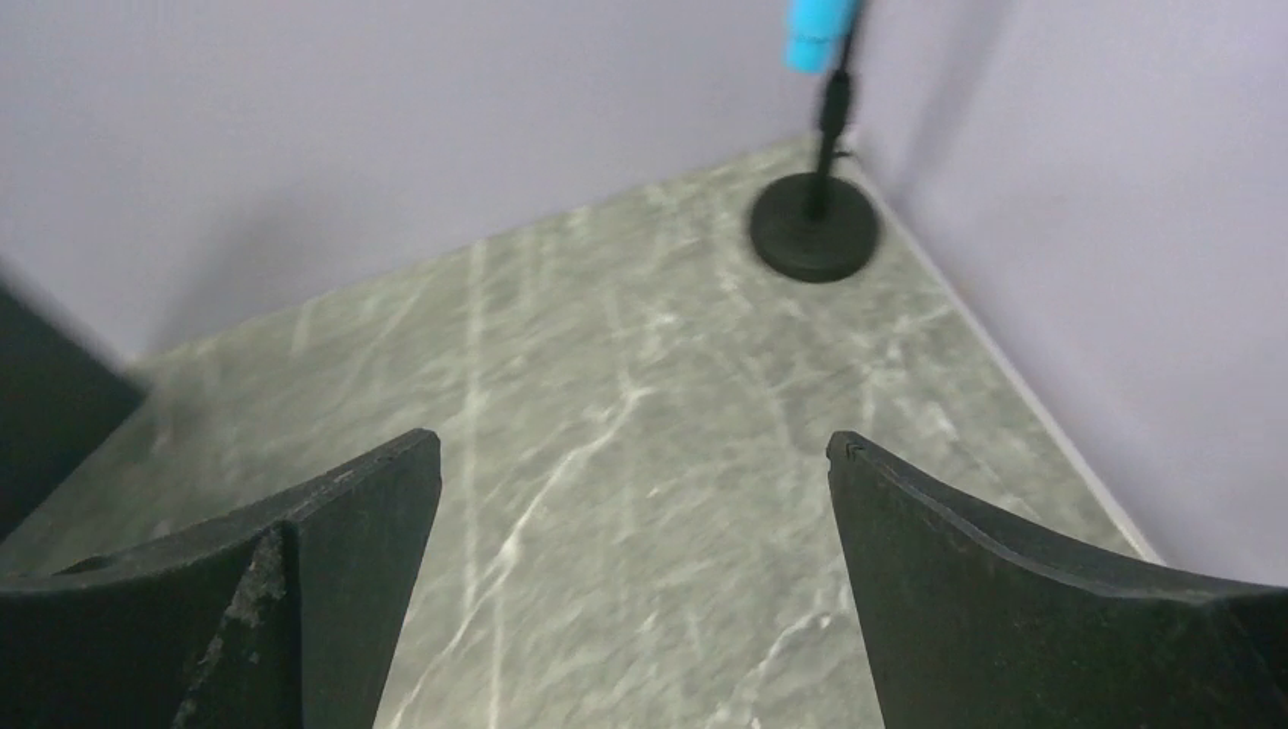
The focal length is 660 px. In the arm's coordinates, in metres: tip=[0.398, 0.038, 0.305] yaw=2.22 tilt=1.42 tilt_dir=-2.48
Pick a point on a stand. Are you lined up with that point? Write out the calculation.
Stand: pixel (816, 224)
Spot straight below the gripper: (699, 645)
Offset right in the picture ≈ 0.105 m
Offset up in the picture ≈ 0.314 m
Picture right, in the arm's axes = (cos(yaw), sin(yaw)) = (cos(2.22), sin(2.22)) = (-0.605, 0.797)
Picture up, in the arm's axes = (-sin(yaw), cos(yaw)) = (-0.797, -0.605)
Move = offset right × picture right + offset up × picture up = 0.105 × (-0.605, 0.797) + 0.314 × (-0.797, -0.605) = (-0.314, -0.106) m
Target = tip + move = (0.398, 0.038) + (-0.314, -0.106) = (0.084, -0.068) m
Length of the move = √((-0.314)² + (-0.106)²) = 0.331 m
Lined up (within 0.02 m)? 0.331 ≥ 0.02, so no
